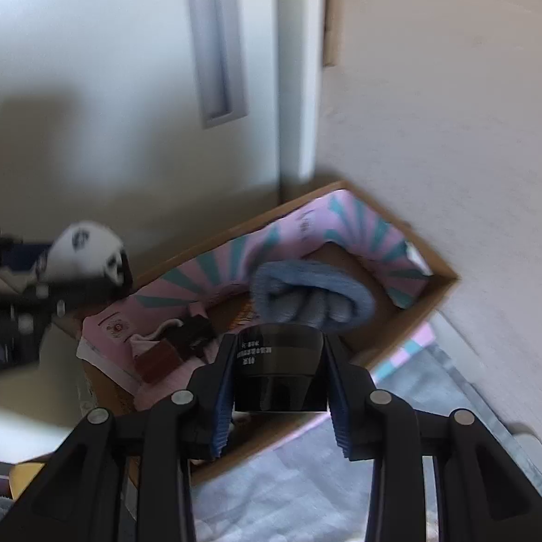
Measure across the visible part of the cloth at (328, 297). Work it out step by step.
Actual size: about 11.0 cm
Endpoints: (250, 284), (374, 305)
Size in the image = sqrt((374 - 250)^2 + (305 - 284)^2) = 126 px
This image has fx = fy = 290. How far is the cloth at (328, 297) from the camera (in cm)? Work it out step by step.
Depth = focal length * actual size / size in the image = 290 * 11.0 / 126 = 25.3 cm
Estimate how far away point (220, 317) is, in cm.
29.9
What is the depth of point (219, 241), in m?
0.269
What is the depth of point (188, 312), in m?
0.290
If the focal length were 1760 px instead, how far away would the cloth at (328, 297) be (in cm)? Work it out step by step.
Depth = focal length * actual size / size in the image = 1760 * 11.0 / 126 = 153.7 cm
